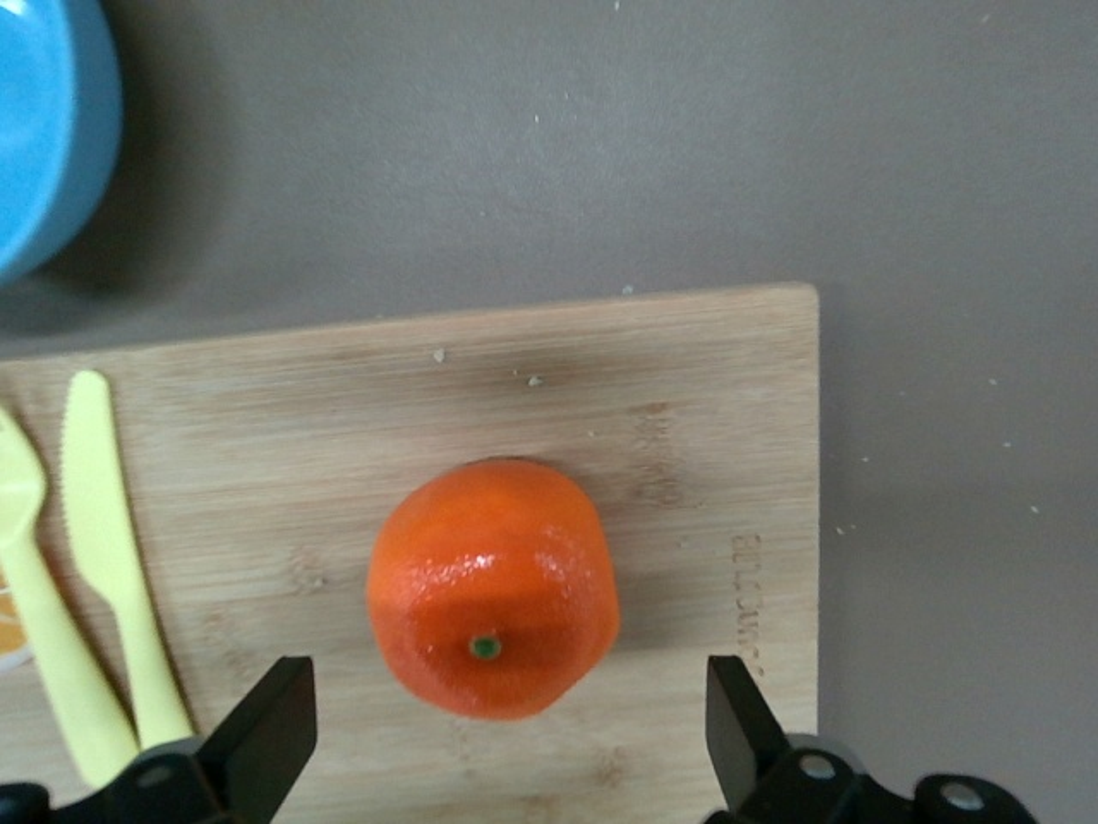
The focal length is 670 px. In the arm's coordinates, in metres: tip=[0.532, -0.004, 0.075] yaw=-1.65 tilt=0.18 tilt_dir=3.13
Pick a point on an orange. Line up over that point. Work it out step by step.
Orange: at (489, 584)
Going straight down, the gripper lands at: (514, 648)
Error right in the picture ≈ -0.005 m
Error up in the picture ≈ 0.017 m
Picture right, in the arm's axes = (cos(yaw), sin(yaw)) = (cos(-1.65), sin(-1.65)) = (-0.079, -0.997)
Picture up, in the arm's axes = (-sin(yaw), cos(yaw)) = (0.997, -0.079)
Move = error right × picture right + error up × picture up = -0.005 × (-0.079, -0.997) + 0.017 × (0.997, -0.079) = (0.017, 0.004) m
Goal = tip + move = (0.532, -0.004) + (0.017, 0.004) = (0.549, 0.000) m
Distance to move = √(0.017² + 0.004²) = 0.017 m
Already lined up (within 0.02 m)? 0.017 < 0.02, so yes
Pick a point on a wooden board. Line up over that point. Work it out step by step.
Wooden board: at (271, 447)
Going straight down, the gripper lands at: (514, 648)
Error right in the picture ≈ -0.080 m
Error up in the picture ≈ 0.039 m
Picture right, in the arm's axes = (cos(yaw), sin(yaw)) = (cos(-1.65), sin(-1.65)) = (-0.079, -0.997)
Picture up, in the arm's axes = (-sin(yaw), cos(yaw)) = (0.997, -0.079)
Move = error right × picture right + error up × picture up = -0.080 × (-0.079, -0.997) + 0.039 × (0.997, -0.079) = (0.045, 0.077) m
Goal = tip + move = (0.532, -0.004) + (0.045, 0.077) = (0.577, 0.073) m
Distance to move = √(0.045² + 0.077²) = 0.089 m
Already lined up (within 0.02 m)? 0.089 ≥ 0.02, so no
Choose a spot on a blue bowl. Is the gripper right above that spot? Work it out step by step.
Blue bowl: at (66, 30)
Going straight down, the gripper lands at: (514, 648)
Error right in the picture ≈ -0.097 m
Error up in the picture ≈ 0.151 m
Picture right, in the arm's axes = (cos(yaw), sin(yaw)) = (cos(-1.65), sin(-1.65)) = (-0.079, -0.997)
Picture up, in the arm's axes = (-sin(yaw), cos(yaw)) = (0.997, -0.079)
Move = error right × picture right + error up × picture up = -0.097 × (-0.079, -0.997) + 0.151 × (0.997, -0.079) = (0.158, 0.085) m
Goal = tip + move = (0.532, -0.004) + (0.158, 0.085) = (0.690, 0.081) m
Distance to move = √(0.158² + 0.085²) = 0.179 m
Lined up (within 0.02 m)? 0.179 ≥ 0.02, so no
